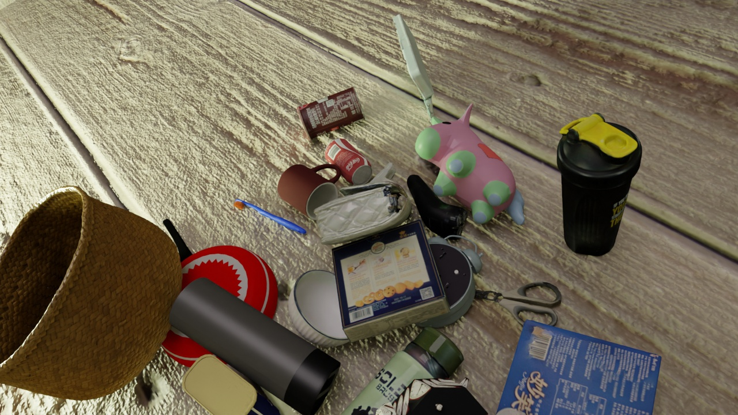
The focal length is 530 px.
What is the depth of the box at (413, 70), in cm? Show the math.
Edge pixels: (397, 15), (436, 124)
Real span parallel to the image plane ≈ 22.3 cm
Apparent span = sqrt((436 - 397)^2 + (124 - 15)^2) = 116 px
Distance = focal length * real span / apparent span = 530 * 22.3 / 116 = 101.9 cm
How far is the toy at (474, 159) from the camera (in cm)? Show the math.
Edge pixels: (465, 110), (523, 223)
Real span parallel to the image plane ≈ 20.5 cm
Apparent span = sqrt((523 - 465)^2 + (223 - 110)^2) = 127 px
Distance = focal length * real span / apparent span = 530 * 20.5 / 127 = 85.6 cm
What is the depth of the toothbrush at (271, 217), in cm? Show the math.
Edge pixels: (234, 202), (306, 231)
Real span parallel to the image plane ≈ 14.1 cm
Apparent span = sqrt((306 - 234)^2 + (231 - 202)^2) = 78 px
Distance = focal length * real span / apparent span = 530 * 14.1 / 78 = 95.8 cm
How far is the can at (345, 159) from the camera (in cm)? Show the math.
Edge pixels: (329, 142), (368, 181)
Real span parallel to the image plane ≈ 10.1 cm
Apparent span = sqrt((368 - 329)^2 + (181 - 142)^2) = 55 px
Distance = focal length * real span / apparent span = 530 * 10.1 / 55 = 97.3 cm
